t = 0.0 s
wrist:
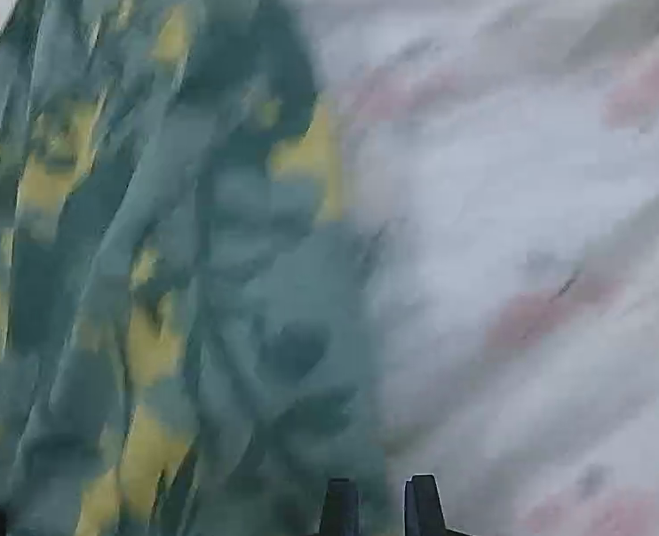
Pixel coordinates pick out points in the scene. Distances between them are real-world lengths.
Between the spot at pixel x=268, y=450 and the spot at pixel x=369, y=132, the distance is 4.4 inches.
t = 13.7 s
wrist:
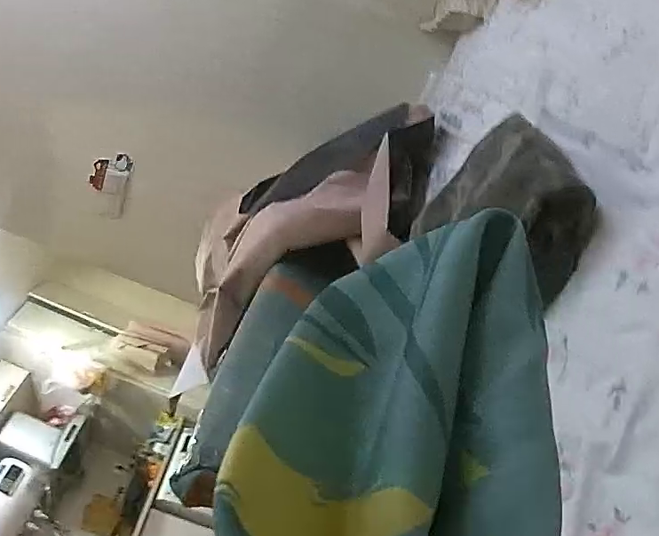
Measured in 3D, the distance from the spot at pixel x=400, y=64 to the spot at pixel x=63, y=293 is 109.5 inches.
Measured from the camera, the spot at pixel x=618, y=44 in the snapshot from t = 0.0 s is 5.8 inches away.
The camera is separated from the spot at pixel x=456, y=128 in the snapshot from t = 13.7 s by 39.8 inches.
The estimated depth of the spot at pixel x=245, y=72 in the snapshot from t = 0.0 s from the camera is 7.9 inches.
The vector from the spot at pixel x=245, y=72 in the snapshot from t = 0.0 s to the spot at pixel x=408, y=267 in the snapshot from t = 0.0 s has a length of 3.9 inches.
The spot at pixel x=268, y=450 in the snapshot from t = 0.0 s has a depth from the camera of 6.2 inches.
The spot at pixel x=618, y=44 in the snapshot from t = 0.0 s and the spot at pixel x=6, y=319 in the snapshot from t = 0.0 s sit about 10.9 inches from each other.
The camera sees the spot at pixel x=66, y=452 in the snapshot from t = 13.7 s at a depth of 109.6 inches.
